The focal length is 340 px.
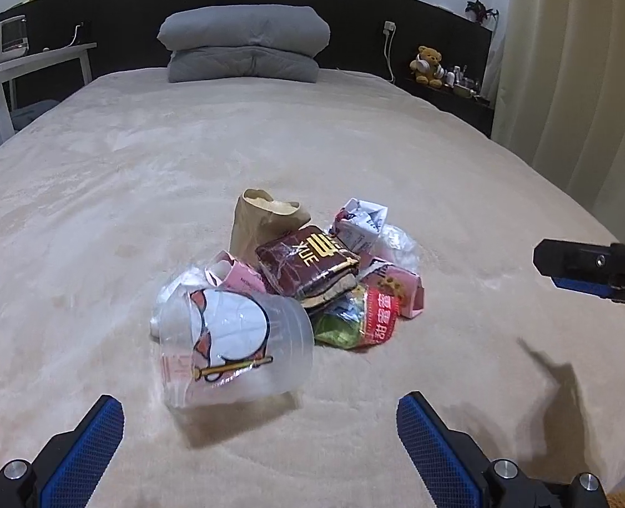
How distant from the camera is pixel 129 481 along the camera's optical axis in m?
0.138

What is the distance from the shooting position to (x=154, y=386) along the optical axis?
0.189 metres

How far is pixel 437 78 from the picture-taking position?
5.940ft

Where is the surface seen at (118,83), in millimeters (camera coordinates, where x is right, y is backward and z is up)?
(-764, -1144, 756)

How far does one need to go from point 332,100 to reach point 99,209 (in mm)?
816

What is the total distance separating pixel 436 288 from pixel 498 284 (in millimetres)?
92

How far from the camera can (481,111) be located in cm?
180.1

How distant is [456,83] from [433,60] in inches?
8.32

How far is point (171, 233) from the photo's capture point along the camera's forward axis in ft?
1.055

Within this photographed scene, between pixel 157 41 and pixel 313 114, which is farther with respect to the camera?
pixel 157 41

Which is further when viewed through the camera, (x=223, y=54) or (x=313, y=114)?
(x=223, y=54)

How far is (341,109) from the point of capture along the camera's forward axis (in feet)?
2.857

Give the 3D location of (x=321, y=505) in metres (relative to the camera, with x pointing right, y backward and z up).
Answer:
(0.010, -0.154, -0.138)

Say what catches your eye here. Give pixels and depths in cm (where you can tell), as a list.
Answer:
- bed [39, 222]: 30.8 cm
- clear plastic cup [230, 347]
- brown paper bag [263, 217]: 24.1 cm

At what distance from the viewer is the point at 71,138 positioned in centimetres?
56.6

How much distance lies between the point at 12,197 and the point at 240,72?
3.645 feet

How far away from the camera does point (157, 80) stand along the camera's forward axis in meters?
1.206

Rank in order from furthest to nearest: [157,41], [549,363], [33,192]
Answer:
[157,41] > [33,192] > [549,363]
